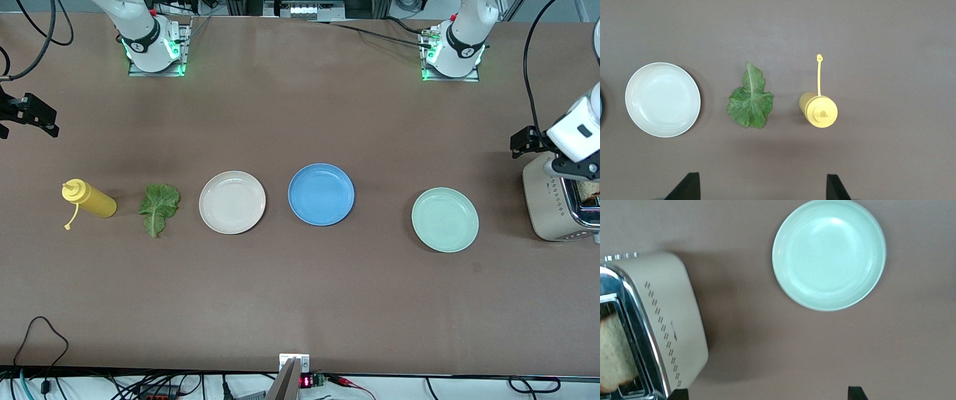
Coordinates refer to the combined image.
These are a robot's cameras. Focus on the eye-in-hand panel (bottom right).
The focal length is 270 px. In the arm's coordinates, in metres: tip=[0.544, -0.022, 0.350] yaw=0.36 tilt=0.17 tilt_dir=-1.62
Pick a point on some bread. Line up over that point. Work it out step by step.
Bread: pixel (607, 355)
Where the gripper would land: (794, 280)
Gap right in the picture ≈ -0.243 m
Gap up in the picture ≈ -0.063 m
Picture right, in the arm's axes = (cos(yaw), sin(yaw)) = (cos(0.36), sin(0.36)) = (0.936, 0.352)
Picture up, in the arm's axes = (-sin(yaw), cos(yaw)) = (-0.352, 0.936)
Move = gap right × picture right + gap up × picture up = -0.243 × (0.936, 0.352) + (-0.063) × (-0.352, 0.936) = (-0.205, -0.145) m
New position = tip + move = (0.544, -0.022) + (-0.205, -0.145) = (0.339, -0.167) m
Length of the move = √((-0.205)² + (-0.145)²) = 0.251 m
Lined up before moving (within 0.02 m)? 0.251 ≥ 0.02, so no
